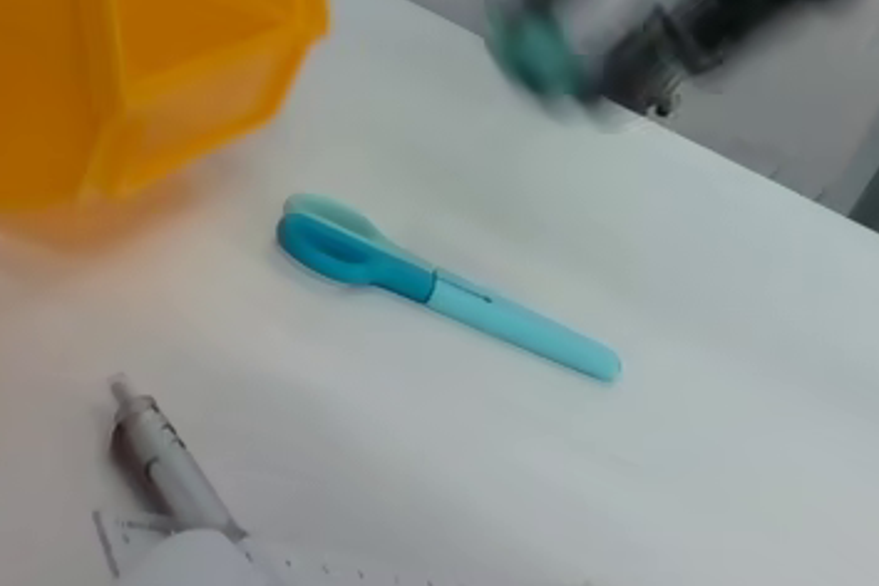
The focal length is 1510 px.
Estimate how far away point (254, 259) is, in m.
0.469
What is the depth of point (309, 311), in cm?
45.2
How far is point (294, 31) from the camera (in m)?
0.479
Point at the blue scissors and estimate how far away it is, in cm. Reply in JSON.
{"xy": [321, 234], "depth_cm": 48.0}
